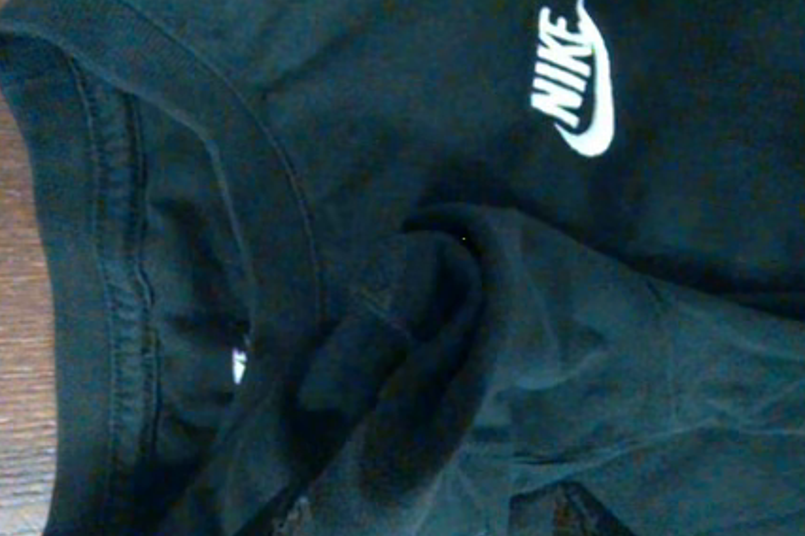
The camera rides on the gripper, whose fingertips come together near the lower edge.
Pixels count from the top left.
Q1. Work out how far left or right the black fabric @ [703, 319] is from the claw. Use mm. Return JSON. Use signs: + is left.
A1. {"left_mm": -74}

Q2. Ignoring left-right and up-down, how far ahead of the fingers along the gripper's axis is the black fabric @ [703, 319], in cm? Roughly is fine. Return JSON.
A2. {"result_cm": 8}

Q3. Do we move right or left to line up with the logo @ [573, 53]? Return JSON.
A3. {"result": "right"}

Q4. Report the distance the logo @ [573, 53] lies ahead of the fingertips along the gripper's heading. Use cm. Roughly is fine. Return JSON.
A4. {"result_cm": 10}

